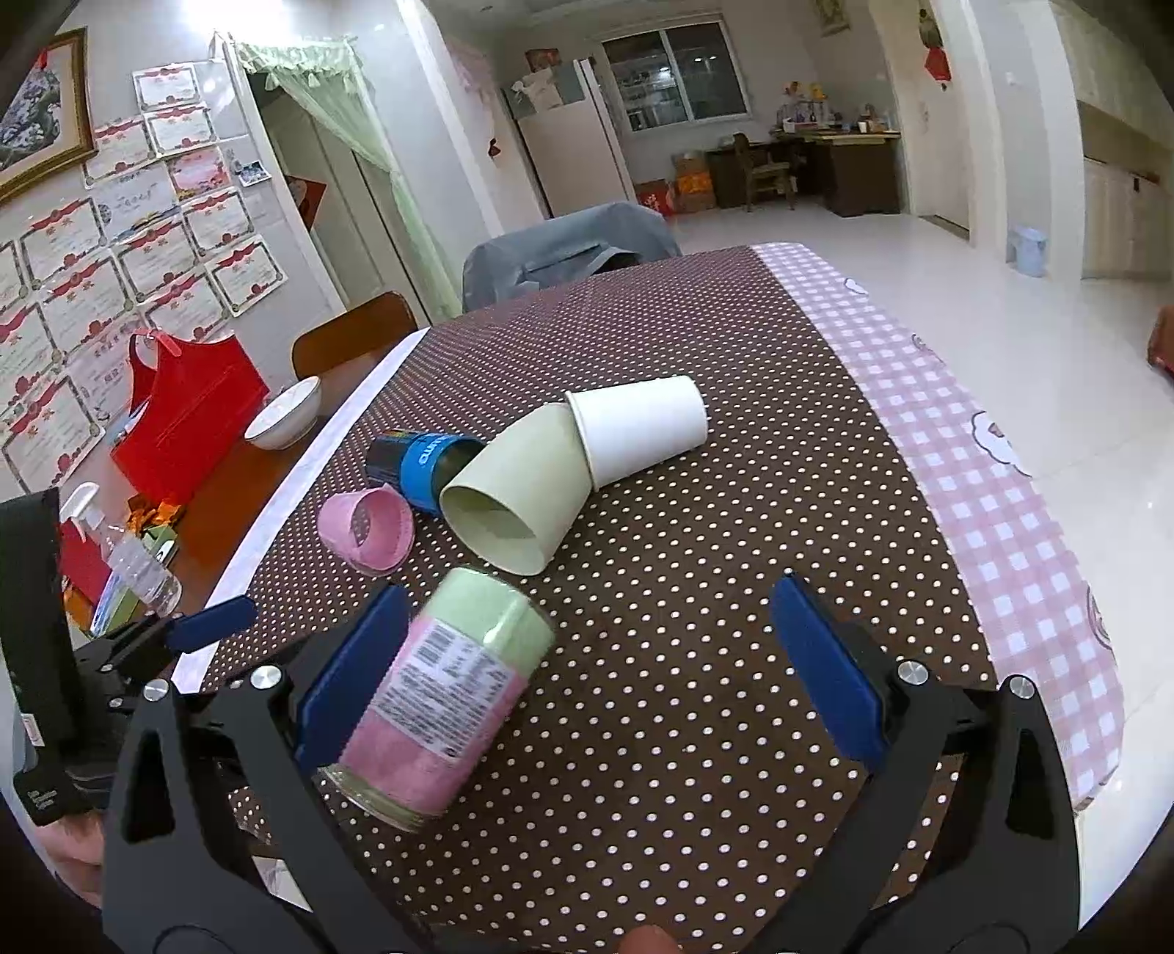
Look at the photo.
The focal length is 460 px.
What would you say the width of the cup near (x=637, y=425) is, in metres?
Answer:
0.057 m
Depth of the white bowl from the viewer, in metres?
Answer:
0.589 m
How far into the scene is the cup near (x=637, y=425), counting from the camera, in metres?
Answer:
0.297 m
